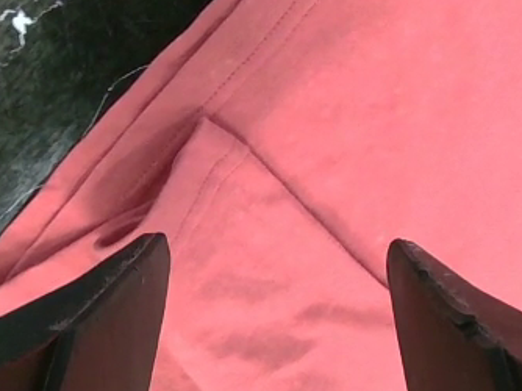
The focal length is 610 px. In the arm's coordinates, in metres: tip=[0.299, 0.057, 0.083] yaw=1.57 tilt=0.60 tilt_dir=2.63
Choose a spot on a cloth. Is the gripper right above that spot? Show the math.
Cloth: pixel (499, 57)
Spot straight below the gripper: (216, 163)
Error right in the image ≈ 0.113 m
Error up in the image ≈ 0.032 m
Image right, in the arm's axes = (cos(yaw), sin(yaw)) = (cos(1.57), sin(1.57)) = (0.001, 1.000)
Image up, in the arm's axes = (-sin(yaw), cos(yaw)) = (-1.000, 0.001)
Move = error right × image right + error up × image up = 0.113 × (0.001, 1.000) + 0.032 × (-1.000, 0.001) = (-0.032, 0.113) m
Goal = tip + move = (0.299, 0.057) + (-0.032, 0.113) = (0.267, 0.170) m
Length of the move = √((-0.032)² + 0.113²) = 0.117 m
Lined up (within 0.02 m)? 0.117 ≥ 0.02, so no
